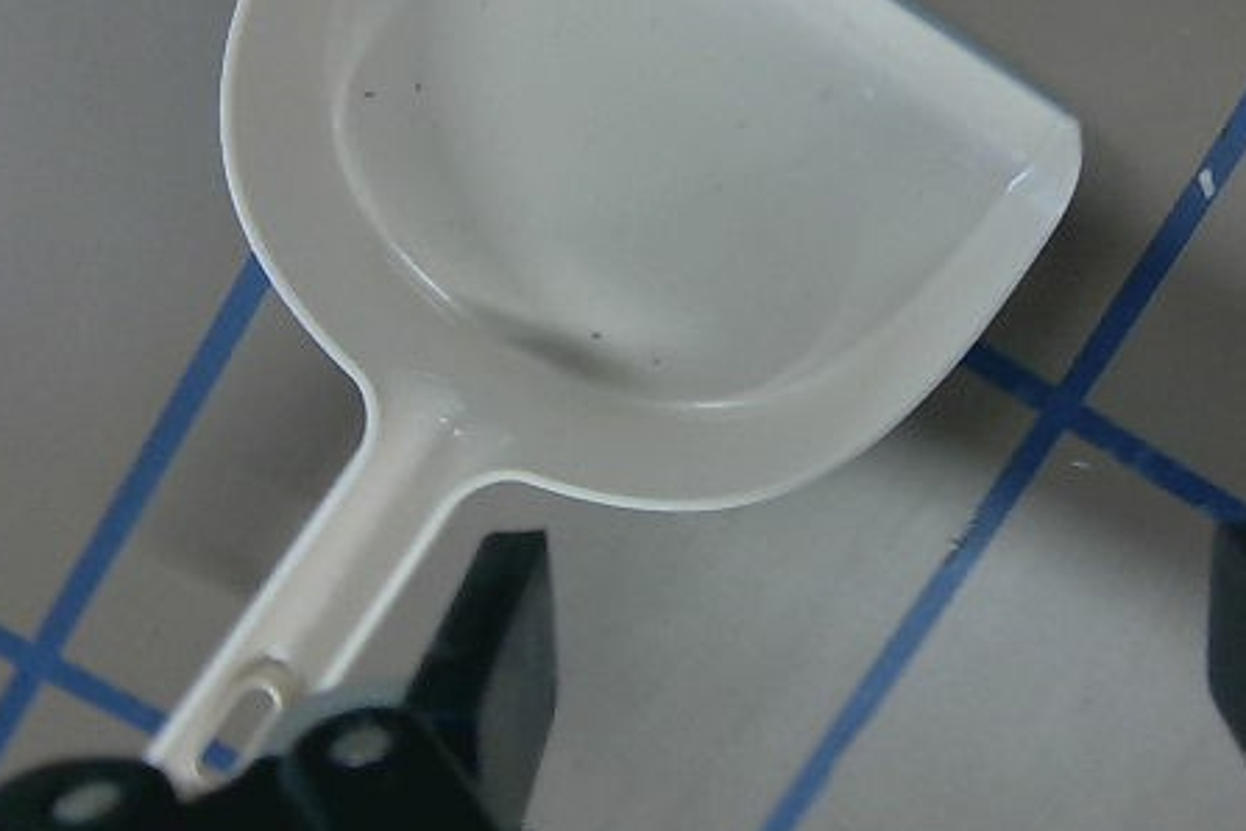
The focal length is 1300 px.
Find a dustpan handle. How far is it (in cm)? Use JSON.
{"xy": [416, 464], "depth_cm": 35.7}
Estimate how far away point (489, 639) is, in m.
0.12
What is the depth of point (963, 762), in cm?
42.9
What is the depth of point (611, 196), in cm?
39.3
